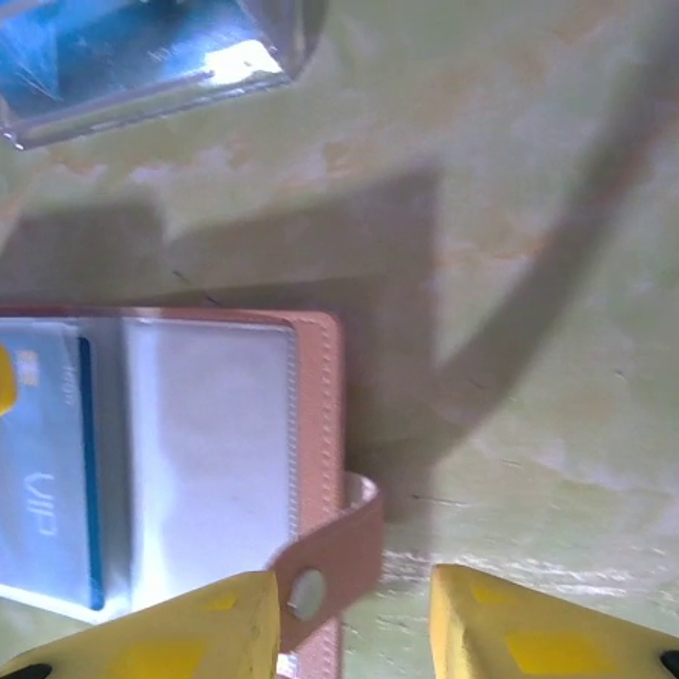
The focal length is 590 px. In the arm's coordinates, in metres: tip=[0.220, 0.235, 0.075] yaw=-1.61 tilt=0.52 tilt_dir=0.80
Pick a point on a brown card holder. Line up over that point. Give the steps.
Brown card holder: at (330, 565)
Where the gripper would land: (451, 483)
Error right in the picture ≈ -0.016 m
Error up in the picture ≈ -0.008 m
Picture right, in the arm's axes = (cos(yaw), sin(yaw)) = (cos(-1.61), sin(-1.61)) = (-0.039, -0.999)
Picture up, in the arm's axes = (-sin(yaw), cos(yaw)) = (0.999, -0.039)
Move = error right × picture right + error up × picture up = -0.016 × (-0.039, -0.999) + (-0.008) × (0.999, -0.039) = (-0.007, 0.016) m
Target = tip + move = (0.220, 0.235) + (-0.007, 0.016) = (0.213, 0.251) m
Length of the move = √((-0.007)² + 0.016²) = 0.017 m
Lined up to begin with (within 0.02 m)? 0.017 < 0.02, so yes
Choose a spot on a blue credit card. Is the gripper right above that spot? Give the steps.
Blue credit card: at (32, 486)
Where the gripper would land: (451, 483)
Error right in the picture ≈ -0.130 m
Error up in the picture ≈ -0.009 m
Picture right, in the arm's axes = (cos(yaw), sin(yaw)) = (cos(-1.61), sin(-1.61)) = (-0.039, -0.999)
Picture up, in the arm's axes = (-sin(yaw), cos(yaw)) = (0.999, -0.039)
Move = error right × picture right + error up × picture up = -0.130 × (-0.039, -0.999) + (-0.009) × (0.999, -0.039) = (-0.004, 0.130) m
Target = tip + move = (0.220, 0.235) + (-0.004, 0.130) = (0.216, 0.365) m
Length of the move = √((-0.004)² + 0.130²) = 0.130 m
Lined up (within 0.02 m)? 0.130 ≥ 0.02, so no
